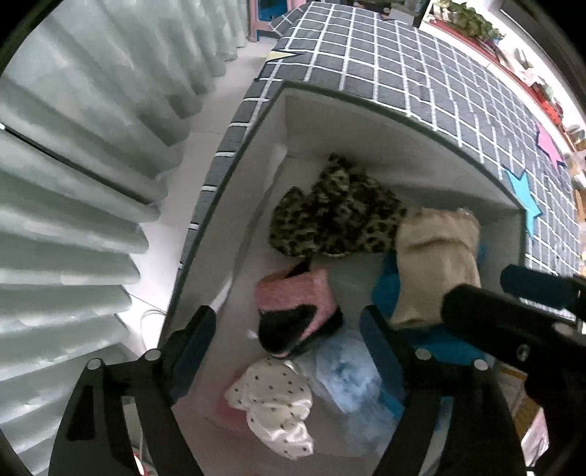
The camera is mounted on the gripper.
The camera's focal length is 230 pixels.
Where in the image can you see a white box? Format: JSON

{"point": [370, 120]}

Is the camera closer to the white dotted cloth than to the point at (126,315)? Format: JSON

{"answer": true}

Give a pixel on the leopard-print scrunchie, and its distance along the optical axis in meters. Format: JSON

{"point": [335, 216], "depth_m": 0.15}

